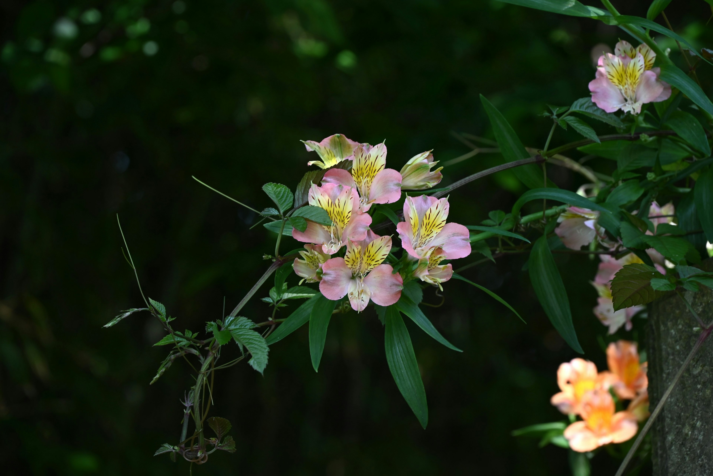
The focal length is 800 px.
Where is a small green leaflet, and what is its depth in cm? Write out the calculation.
Location: (405, 364)
Edge pixels: (388, 307), (423, 428)
Size in pixels = √((423 − 388)² + (428 − 307)²) = 126 px
Actual size ≈ 8.2 cm
Distance from the camera = focal length × actual size ÷ size in pixels = 800 × 8.2 ÷ 126 = 52.1 cm
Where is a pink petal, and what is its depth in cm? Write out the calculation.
Location: (453, 241)
Edge pixels: (438, 234), (470, 248)
Size in pixels = √((470 − 438)² + (248 − 234)²) = 35 px
Actual size ≈ 2.3 cm
Distance from the camera = focal length × actual size ÷ size in pixels = 800 × 2.3 ÷ 35 = 52.6 cm
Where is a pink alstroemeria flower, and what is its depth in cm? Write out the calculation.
Location: (362, 274)
Edge pixels: (319, 287), (391, 266)
Size in pixels = √((391 − 319)² + (287 − 266)²) = 75 px
Actual size ≈ 4.7 cm
Distance from the camera = focal length × actual size ÷ size in pixels = 800 × 4.7 ÷ 75 = 50.1 cm
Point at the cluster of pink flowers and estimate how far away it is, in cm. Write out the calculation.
Location: (358, 221)
Edge pixels: (324, 140), (406, 278)
Size in pixels = √((406 − 324)² + (278 − 140)²) = 161 px
Actual size ≈ 10.4 cm
Distance from the camera = focal length × actual size ÷ size in pixels = 800 × 10.4 ÷ 161 = 51.7 cm
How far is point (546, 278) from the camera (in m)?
0.580
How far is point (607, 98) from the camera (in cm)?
59.3
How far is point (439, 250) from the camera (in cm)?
51.8
